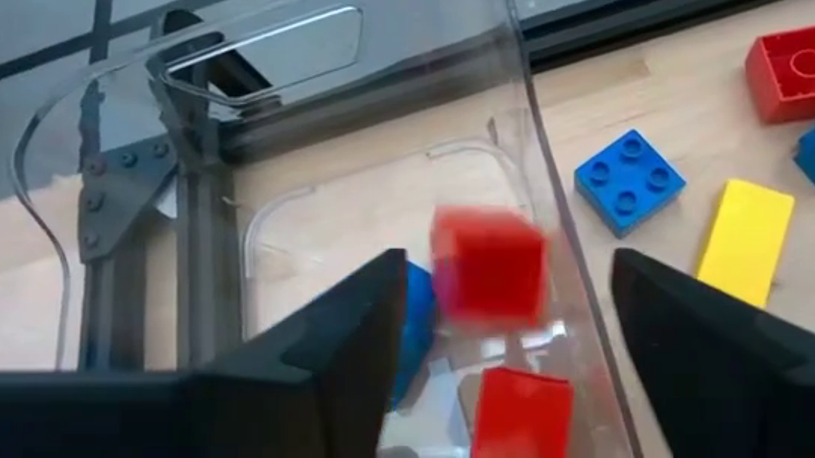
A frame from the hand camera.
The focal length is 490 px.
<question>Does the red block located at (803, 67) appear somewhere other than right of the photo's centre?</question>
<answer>no</answer>
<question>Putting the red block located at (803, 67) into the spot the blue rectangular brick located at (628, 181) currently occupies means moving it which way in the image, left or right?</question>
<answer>left</answer>
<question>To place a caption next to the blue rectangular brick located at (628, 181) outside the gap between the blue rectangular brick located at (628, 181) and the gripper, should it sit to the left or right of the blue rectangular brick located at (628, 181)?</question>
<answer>right</answer>
